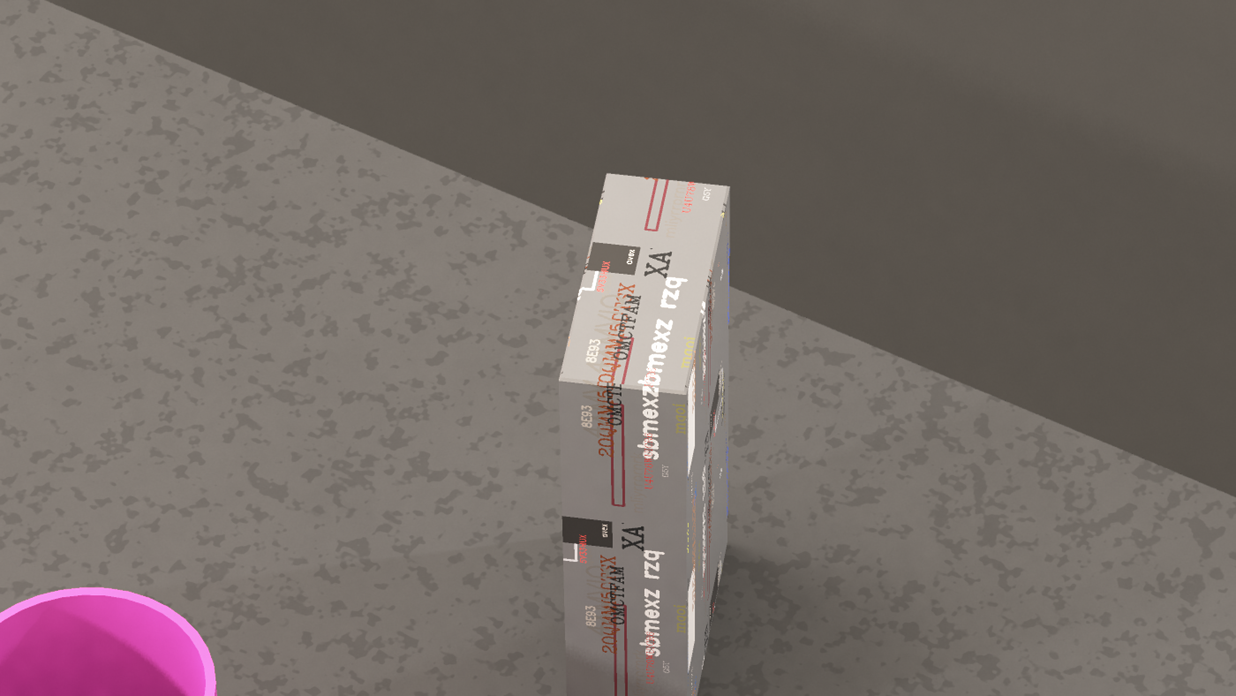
The estimated depth of the box at (x=646, y=439) from the camera is 1.69 meters.
The surface at (x=616, y=583) and the surface at (x=950, y=115) differ in depth, and the closer of them is the surface at (x=616, y=583).
In camera coordinates, the surface at (x=1067, y=105) has a depth of 2.17 meters.
